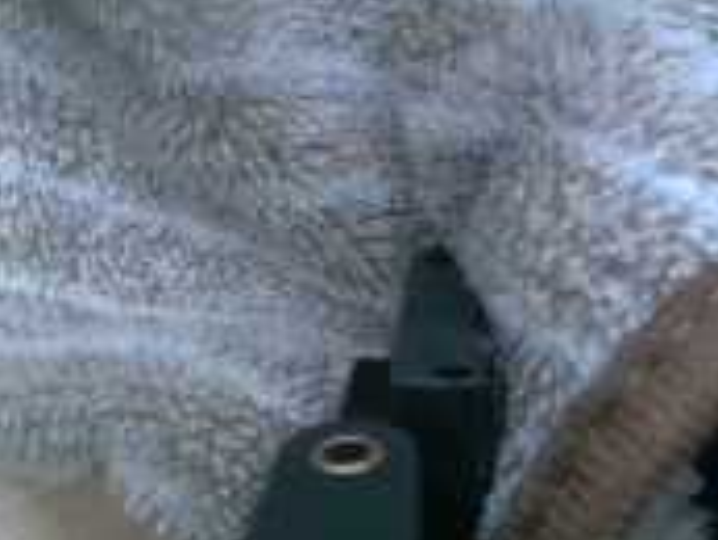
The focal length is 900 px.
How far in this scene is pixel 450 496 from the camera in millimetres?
78

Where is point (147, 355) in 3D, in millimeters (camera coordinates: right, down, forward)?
(-23, 9, 105)

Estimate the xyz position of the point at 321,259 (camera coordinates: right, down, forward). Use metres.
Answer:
(-0.004, -0.001, 0.113)

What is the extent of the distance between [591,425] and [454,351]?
0.01m

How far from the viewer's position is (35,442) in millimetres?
103

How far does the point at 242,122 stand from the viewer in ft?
0.36

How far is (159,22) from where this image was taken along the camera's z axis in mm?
110

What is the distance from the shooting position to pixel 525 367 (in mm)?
79

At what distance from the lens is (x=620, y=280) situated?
74 millimetres

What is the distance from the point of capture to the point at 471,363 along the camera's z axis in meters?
0.08

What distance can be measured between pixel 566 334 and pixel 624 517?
0.052 ft

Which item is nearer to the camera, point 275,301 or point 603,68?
point 603,68

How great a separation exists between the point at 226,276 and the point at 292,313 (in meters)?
0.01

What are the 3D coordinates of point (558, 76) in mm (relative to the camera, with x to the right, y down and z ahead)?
(19, -18, 84)

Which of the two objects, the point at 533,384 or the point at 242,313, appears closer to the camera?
the point at 533,384

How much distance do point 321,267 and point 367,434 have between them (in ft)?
0.13

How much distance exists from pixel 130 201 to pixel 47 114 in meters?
0.01

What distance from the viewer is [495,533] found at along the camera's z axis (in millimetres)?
75

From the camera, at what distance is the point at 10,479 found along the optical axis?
129 millimetres

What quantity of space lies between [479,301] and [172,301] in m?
0.04

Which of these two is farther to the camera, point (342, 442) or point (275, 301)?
point (275, 301)
